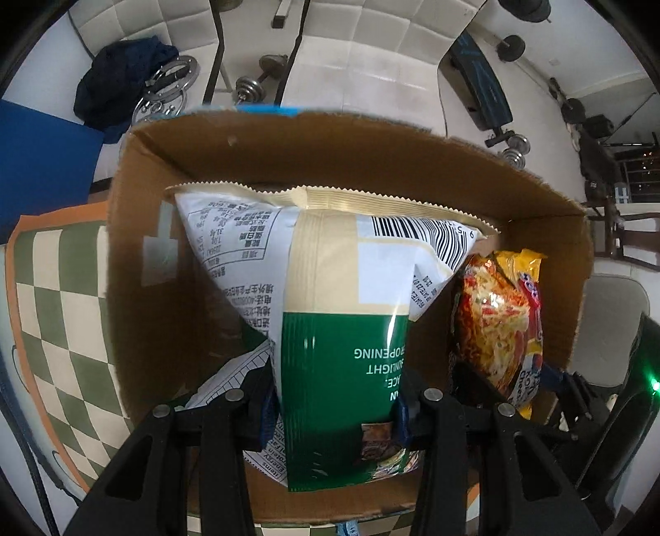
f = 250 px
Find the depth of point [321, 438].
I'd estimate 7.9 cm.

Can you measure point [262, 150] to point [321, 438]?
~13.7 cm

Find which of point [262, 150] and point [277, 286] lies farther from the camera.
It would be point [262, 150].

between point [260, 375] and point [505, 327] which is further from camera
Point [505, 327].

